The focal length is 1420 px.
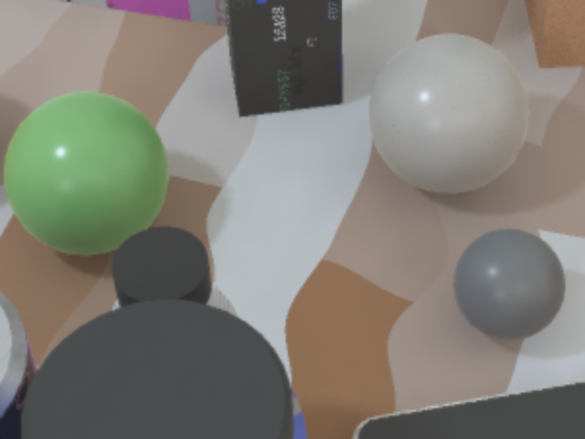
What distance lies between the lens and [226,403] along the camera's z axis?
0.374m

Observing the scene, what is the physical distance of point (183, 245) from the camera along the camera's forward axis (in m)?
0.442

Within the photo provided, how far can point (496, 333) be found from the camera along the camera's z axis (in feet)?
1.767

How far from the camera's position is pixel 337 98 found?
2.100 ft

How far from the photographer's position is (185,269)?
43.6cm

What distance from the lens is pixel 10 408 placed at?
0.422 metres
